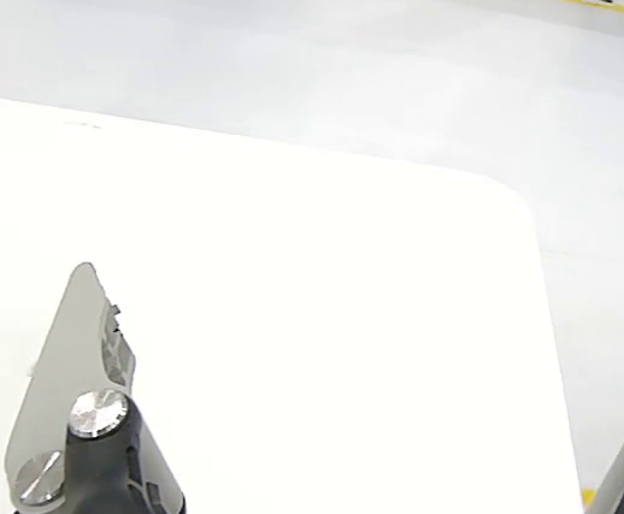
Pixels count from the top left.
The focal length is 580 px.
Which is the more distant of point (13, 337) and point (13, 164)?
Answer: point (13, 164)
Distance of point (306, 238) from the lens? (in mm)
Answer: 412
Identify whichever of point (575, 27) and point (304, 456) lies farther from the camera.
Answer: point (575, 27)
